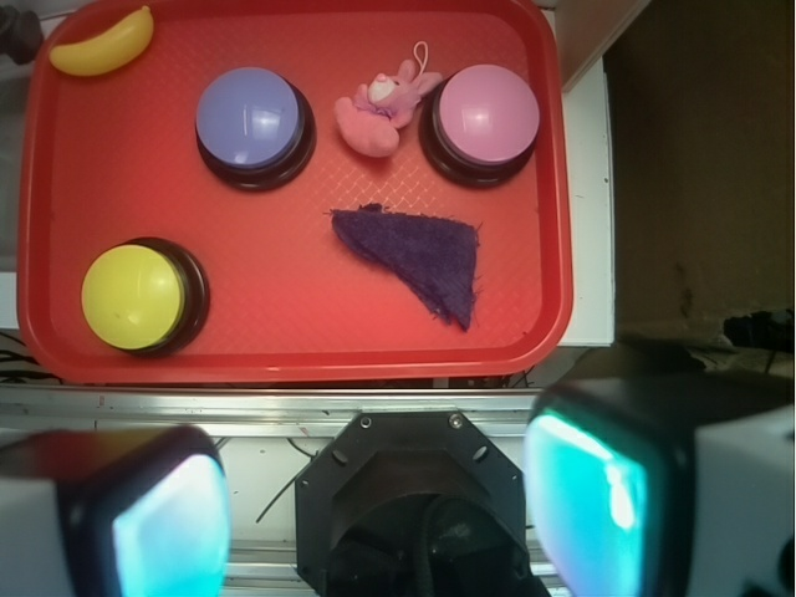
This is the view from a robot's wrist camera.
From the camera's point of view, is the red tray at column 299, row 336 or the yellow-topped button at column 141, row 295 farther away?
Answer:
red tray
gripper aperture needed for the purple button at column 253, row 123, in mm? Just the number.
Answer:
80
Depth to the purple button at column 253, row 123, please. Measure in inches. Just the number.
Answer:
10.7
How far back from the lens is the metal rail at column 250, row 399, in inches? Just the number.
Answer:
11.3
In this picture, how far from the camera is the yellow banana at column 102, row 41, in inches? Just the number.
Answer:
11.3
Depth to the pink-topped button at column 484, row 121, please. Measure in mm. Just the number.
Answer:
282
